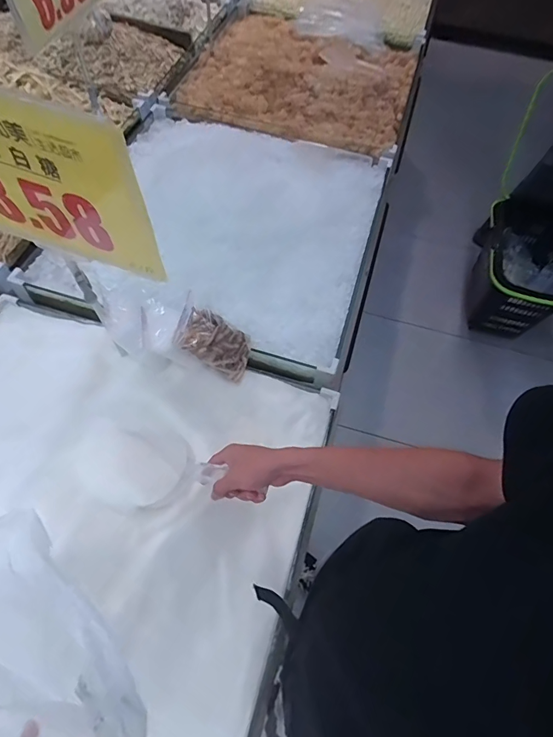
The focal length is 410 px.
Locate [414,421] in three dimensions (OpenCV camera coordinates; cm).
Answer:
(58.2, 22.6, 174.7)

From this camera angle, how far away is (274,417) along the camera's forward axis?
0.812 m

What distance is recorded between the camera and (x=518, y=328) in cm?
180.7

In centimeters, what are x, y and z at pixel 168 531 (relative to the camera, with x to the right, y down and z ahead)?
(-16.7, 25.4, 64.1)

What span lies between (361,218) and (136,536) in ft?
2.902

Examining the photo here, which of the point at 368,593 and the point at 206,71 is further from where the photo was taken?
the point at 206,71

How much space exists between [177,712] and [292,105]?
1.530 metres

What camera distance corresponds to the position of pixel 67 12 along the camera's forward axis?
81.8cm

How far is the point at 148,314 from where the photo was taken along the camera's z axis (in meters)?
0.754

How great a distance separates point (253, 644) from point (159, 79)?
159.6 cm

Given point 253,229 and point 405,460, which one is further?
point 253,229

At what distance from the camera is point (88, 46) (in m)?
1.317

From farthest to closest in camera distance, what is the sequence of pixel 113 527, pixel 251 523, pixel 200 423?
pixel 200 423 → pixel 251 523 → pixel 113 527

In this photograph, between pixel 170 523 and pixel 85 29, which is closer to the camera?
pixel 170 523

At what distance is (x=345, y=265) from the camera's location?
1.002 meters

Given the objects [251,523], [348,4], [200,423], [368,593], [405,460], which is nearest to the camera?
[368,593]

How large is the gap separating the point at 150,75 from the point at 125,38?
0.494 ft

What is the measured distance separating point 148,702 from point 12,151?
71.2 centimetres

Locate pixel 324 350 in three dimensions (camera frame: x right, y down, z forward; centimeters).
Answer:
(10.6, -4.1, 91.2)

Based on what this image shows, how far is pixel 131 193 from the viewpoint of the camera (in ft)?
1.413

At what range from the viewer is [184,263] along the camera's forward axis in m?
0.902

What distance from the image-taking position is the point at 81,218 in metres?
0.499

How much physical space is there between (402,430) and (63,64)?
70.75 inches
